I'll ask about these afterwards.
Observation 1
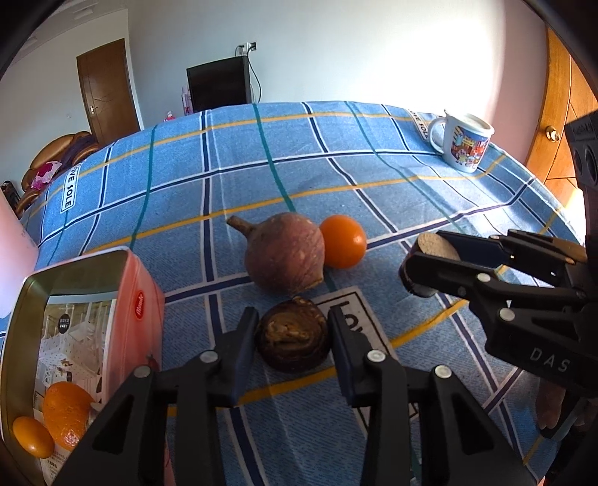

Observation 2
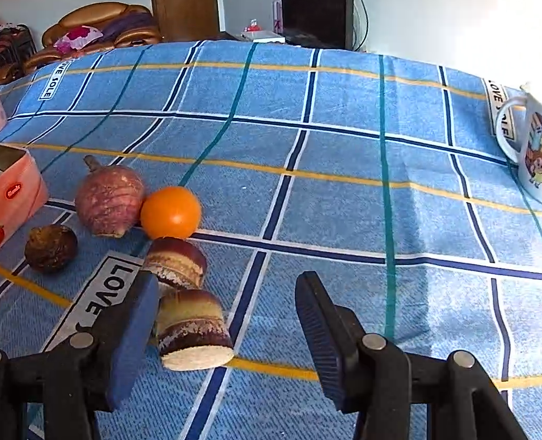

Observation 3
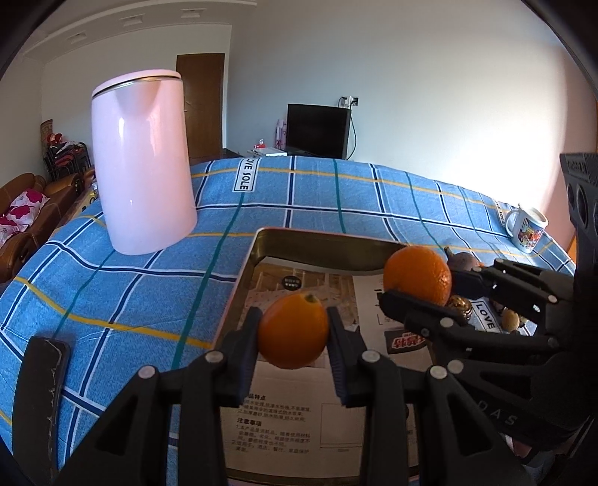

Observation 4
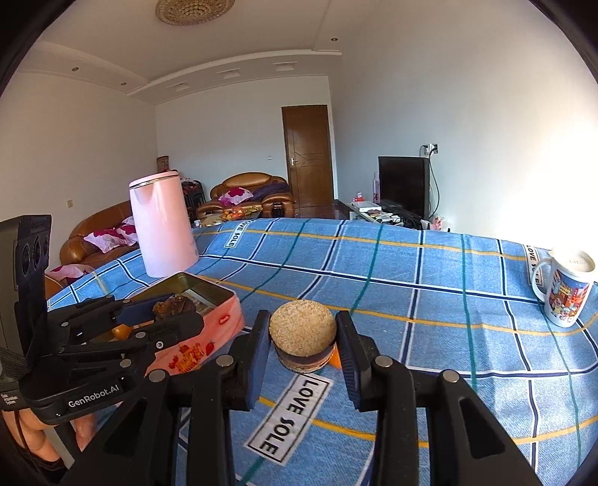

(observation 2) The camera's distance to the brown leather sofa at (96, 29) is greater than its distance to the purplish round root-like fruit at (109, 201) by 2479 mm.
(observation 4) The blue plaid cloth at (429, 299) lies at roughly 283 mm from the camera.
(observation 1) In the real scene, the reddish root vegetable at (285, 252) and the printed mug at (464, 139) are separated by 364 mm, point to point.
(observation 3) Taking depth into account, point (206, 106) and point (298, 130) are 2697 mm apart.
